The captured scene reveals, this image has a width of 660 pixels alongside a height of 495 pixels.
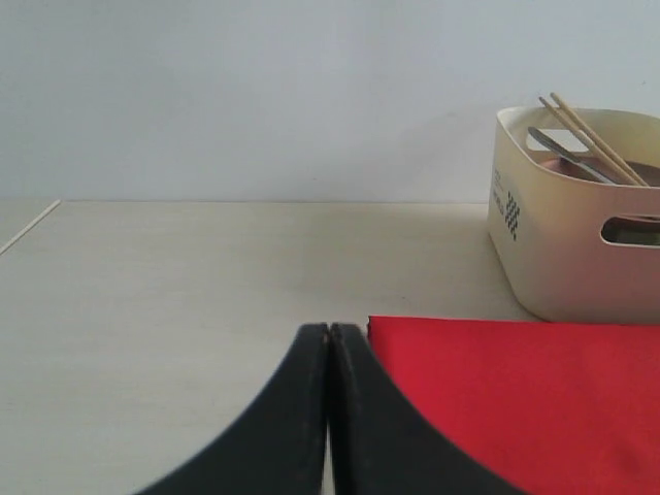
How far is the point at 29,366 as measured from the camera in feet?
1.361

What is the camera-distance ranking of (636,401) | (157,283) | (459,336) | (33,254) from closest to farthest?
(636,401) → (459,336) → (157,283) → (33,254)

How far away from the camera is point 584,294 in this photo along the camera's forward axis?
437 mm

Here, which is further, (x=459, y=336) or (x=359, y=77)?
(x=359, y=77)

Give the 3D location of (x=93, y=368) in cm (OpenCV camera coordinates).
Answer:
(-18.9, 11.6, 41.2)

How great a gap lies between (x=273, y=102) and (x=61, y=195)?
327 mm

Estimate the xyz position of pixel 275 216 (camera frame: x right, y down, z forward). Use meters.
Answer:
(-0.069, -0.011, 0.662)

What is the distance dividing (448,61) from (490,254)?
0.233m

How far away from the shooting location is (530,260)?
1.511 feet

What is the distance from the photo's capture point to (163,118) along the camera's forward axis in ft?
2.124

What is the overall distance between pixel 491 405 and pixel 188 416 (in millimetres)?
217

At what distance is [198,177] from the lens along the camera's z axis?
687 mm

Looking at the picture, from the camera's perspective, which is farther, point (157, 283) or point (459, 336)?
point (157, 283)

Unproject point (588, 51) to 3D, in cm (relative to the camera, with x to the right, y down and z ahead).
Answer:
(30.3, -20.3, 59.9)

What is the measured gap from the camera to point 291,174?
2.240ft

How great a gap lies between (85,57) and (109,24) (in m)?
0.053

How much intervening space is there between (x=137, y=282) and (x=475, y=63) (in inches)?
17.95

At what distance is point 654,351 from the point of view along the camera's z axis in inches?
16.35

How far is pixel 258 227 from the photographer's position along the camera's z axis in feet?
2.073

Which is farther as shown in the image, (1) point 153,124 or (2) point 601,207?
(1) point 153,124

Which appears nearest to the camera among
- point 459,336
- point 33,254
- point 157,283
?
point 459,336

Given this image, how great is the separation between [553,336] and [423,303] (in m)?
0.115

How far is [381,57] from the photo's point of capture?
1.985 feet
